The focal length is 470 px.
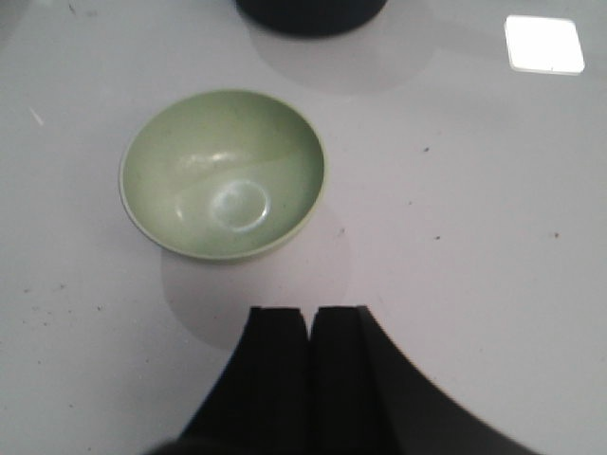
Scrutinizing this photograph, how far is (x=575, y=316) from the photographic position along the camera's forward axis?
0.321 m

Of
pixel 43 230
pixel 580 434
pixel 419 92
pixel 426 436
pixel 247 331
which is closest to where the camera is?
pixel 426 436

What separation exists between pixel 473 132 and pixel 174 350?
290mm

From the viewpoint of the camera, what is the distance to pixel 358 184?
36.7 centimetres

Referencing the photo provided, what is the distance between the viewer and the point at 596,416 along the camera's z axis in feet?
0.957

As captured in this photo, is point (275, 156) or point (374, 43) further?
point (374, 43)

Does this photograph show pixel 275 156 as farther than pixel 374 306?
Yes

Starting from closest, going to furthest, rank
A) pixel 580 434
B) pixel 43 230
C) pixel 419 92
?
1. pixel 580 434
2. pixel 43 230
3. pixel 419 92

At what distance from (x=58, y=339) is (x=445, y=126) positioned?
33.2 centimetres

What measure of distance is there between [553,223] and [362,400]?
32.5 cm

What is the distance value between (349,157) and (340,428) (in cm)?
31.4

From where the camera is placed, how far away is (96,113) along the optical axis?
39.5 centimetres

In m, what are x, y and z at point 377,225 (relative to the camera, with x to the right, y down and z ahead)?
(0.058, 0.006, 0.351)

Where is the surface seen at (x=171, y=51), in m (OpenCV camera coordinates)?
(-0.118, -0.151, 0.430)

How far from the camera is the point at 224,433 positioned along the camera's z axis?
2.87 inches

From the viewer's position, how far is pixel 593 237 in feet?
1.145

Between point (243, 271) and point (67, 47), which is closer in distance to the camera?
point (243, 271)

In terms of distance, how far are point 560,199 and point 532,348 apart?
0.403 feet

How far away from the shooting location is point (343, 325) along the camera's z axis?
10.7 cm

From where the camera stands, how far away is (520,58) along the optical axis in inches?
17.04

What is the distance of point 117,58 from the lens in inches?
16.68

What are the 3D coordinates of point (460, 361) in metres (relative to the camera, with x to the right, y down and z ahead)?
(0.104, 0.094, 0.305)

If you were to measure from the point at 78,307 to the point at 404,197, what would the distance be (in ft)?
0.810
